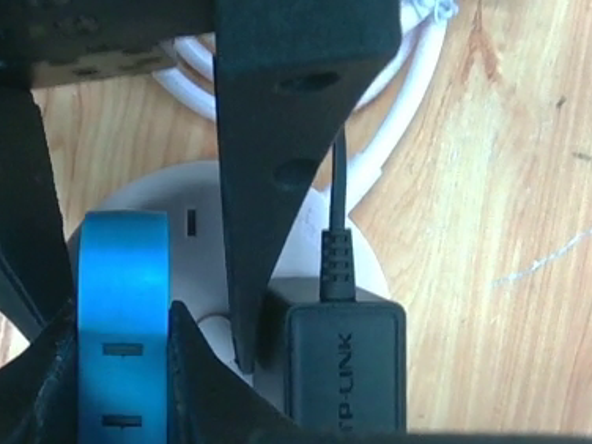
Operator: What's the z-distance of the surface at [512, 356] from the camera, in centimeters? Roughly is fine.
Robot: 24 centimeters
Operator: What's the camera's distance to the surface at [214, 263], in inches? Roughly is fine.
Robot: 7 inches
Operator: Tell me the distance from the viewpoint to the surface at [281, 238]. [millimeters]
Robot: 134 millimeters
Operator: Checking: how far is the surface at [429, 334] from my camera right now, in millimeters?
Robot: 232 millimeters
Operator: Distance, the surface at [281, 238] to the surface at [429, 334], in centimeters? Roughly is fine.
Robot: 11 centimeters
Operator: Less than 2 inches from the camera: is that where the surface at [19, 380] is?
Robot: No
